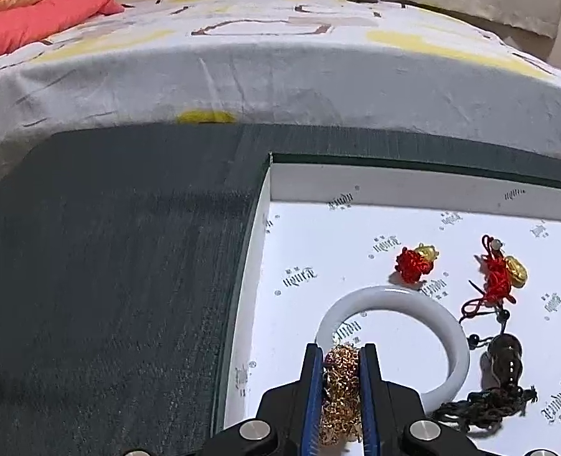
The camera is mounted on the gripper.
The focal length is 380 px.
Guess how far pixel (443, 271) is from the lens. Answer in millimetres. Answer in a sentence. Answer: The depth of pixel (443, 271) is 203 mm.
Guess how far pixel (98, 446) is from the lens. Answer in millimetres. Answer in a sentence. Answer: The depth of pixel (98, 446) is 126 mm.
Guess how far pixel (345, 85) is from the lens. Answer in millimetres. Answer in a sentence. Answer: The depth of pixel (345, 85) is 420 mm.
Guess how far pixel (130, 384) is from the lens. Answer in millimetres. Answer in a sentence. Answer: The depth of pixel (130, 384) is 151 mm.
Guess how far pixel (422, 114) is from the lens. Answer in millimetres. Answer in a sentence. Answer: The depth of pixel (422, 114) is 415 mm.
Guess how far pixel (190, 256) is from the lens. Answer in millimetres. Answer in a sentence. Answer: The depth of pixel (190, 256) is 219 mm.
